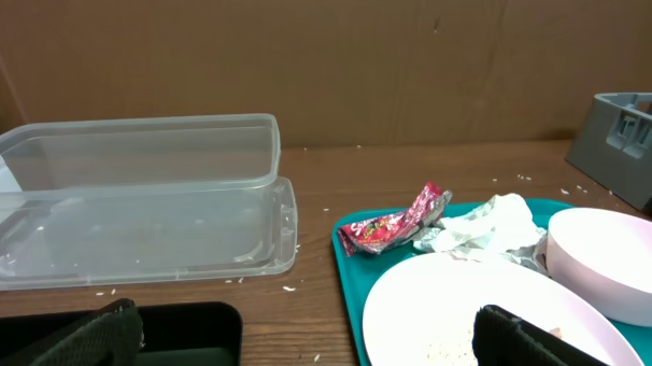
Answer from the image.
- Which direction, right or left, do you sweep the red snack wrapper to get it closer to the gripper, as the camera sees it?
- left
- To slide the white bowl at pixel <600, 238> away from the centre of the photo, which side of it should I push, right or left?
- left
